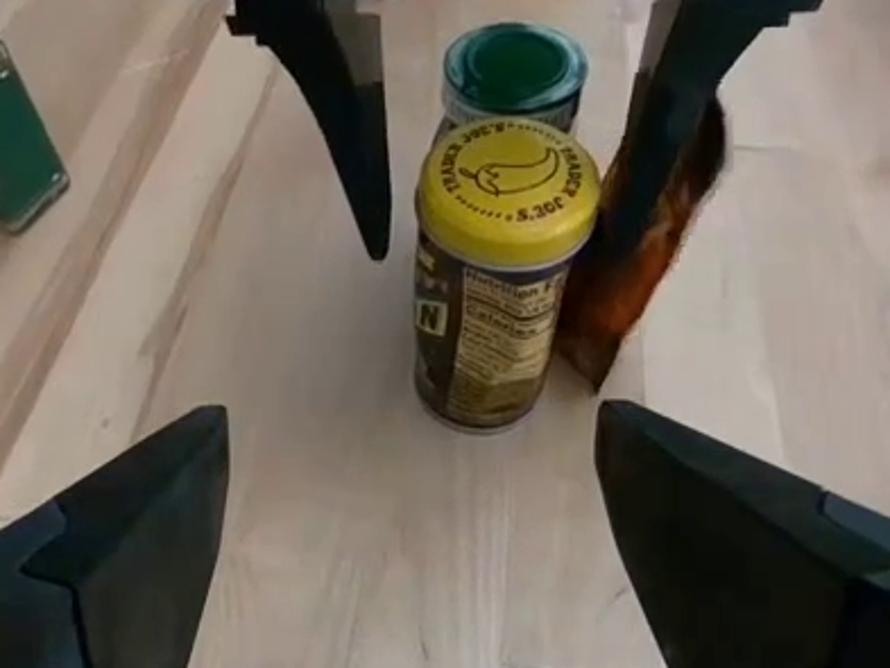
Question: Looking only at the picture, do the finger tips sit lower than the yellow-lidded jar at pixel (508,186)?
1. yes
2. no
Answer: 1. yes

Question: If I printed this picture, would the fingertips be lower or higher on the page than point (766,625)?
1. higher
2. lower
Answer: 1. higher

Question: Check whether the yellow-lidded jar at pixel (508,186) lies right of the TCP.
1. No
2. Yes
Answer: 2. Yes

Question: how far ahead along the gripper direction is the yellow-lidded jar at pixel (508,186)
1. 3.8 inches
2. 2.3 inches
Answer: 1. 3.8 inches

